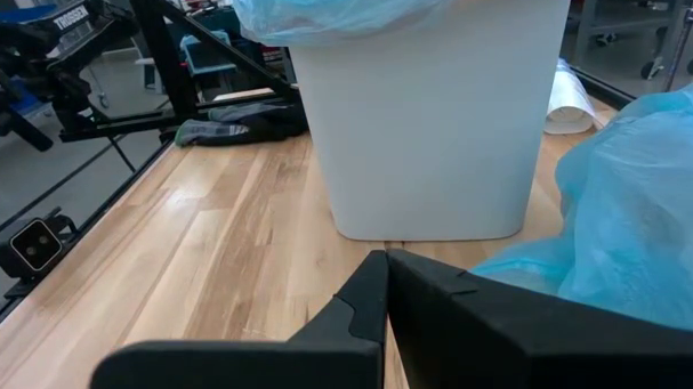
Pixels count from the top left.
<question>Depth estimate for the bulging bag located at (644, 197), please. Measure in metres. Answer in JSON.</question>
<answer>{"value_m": 0.180}</answer>
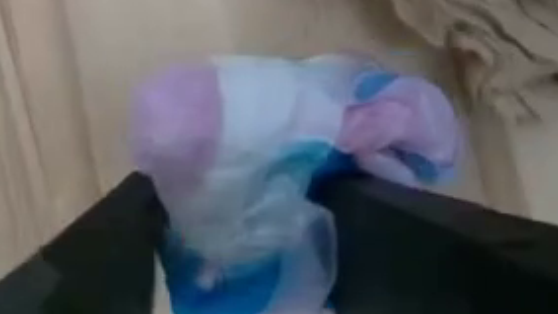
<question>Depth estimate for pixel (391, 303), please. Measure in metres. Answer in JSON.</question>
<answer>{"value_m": 0.080}</answer>
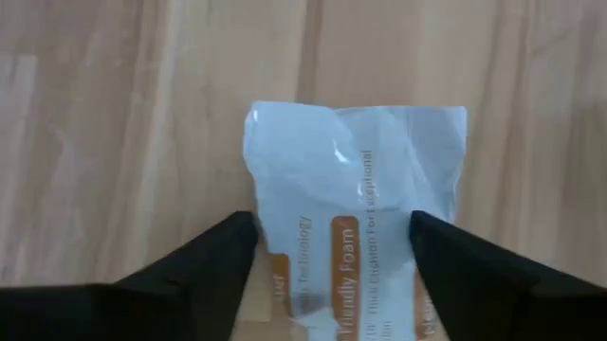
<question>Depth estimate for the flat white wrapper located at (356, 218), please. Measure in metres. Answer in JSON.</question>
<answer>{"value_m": 0.097}</answer>
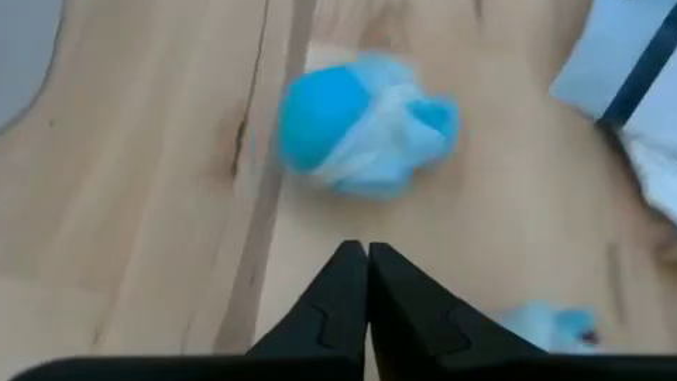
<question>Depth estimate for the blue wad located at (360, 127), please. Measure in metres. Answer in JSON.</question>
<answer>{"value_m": 0.138}</answer>
